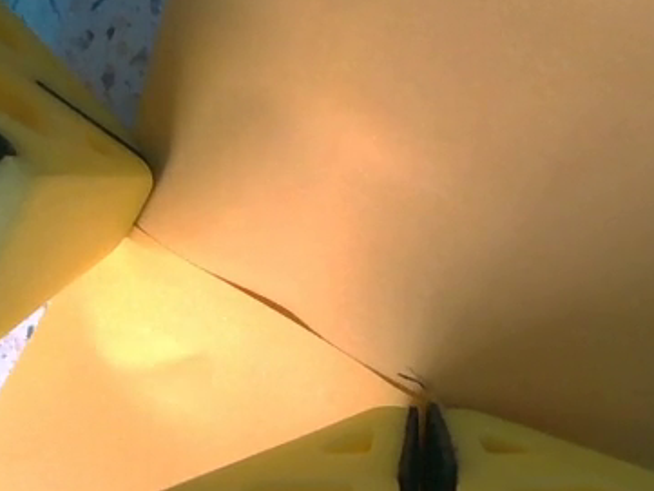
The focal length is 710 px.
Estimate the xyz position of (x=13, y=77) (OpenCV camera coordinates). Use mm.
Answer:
(-37, -20, 88)

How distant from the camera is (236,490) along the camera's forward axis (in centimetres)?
7.3

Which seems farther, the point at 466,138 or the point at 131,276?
the point at 131,276

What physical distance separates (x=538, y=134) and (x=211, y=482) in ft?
0.170

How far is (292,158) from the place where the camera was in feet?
0.323

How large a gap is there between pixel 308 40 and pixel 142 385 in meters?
0.060

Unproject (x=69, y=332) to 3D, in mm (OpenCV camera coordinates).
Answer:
(-42, 14, 124)

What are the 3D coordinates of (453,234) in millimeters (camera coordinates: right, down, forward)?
(16, -1, 89)

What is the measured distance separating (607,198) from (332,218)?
36mm

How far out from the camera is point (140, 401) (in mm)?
118

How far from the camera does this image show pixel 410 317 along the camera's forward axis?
94mm

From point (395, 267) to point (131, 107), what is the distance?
4.9 cm

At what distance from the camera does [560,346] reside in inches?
3.31

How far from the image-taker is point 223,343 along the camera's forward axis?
4.29 inches

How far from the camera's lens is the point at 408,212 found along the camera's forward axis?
9.1 centimetres

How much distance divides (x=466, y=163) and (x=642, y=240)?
0.023 m

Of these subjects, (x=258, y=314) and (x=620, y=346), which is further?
(x=258, y=314)

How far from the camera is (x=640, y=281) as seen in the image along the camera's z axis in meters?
0.078

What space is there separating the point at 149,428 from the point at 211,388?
0.58 inches

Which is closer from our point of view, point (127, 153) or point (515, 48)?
point (515, 48)

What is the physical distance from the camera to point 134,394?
4.68 inches
